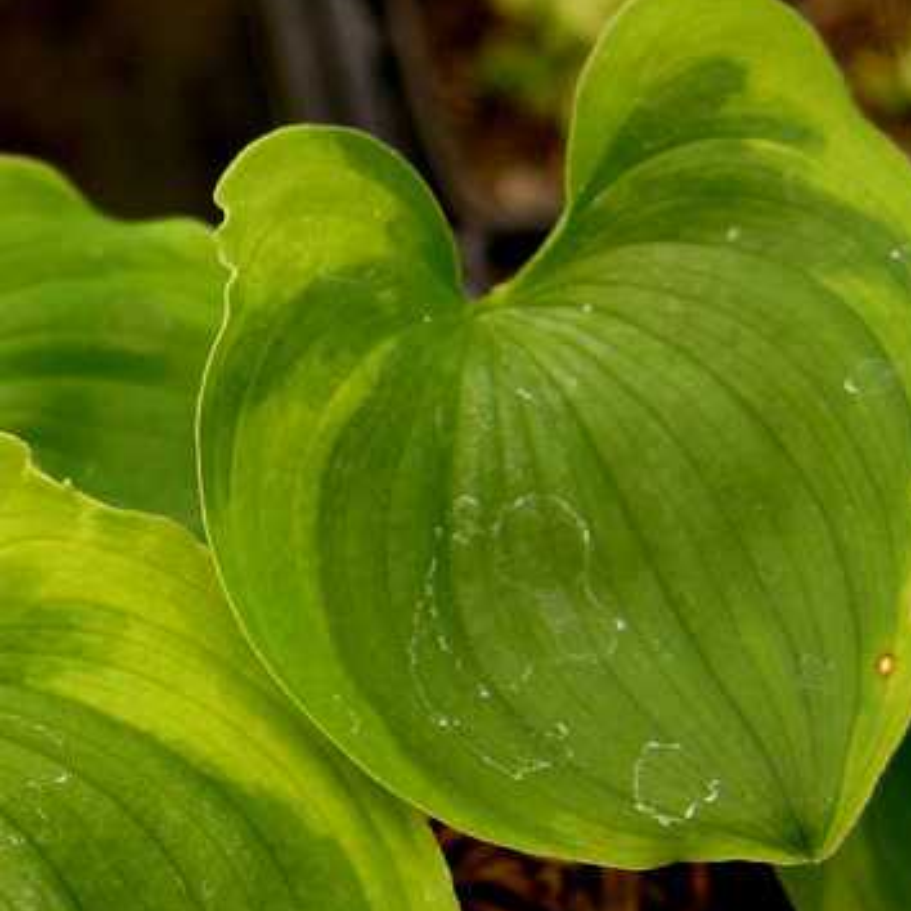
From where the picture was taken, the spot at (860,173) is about 25 cm away.
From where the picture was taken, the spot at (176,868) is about 23 cm away.
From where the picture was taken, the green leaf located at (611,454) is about 24 cm away.
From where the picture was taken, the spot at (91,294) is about 28 cm away.
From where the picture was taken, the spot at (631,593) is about 24 cm away.
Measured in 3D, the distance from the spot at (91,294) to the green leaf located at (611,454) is 8 cm.
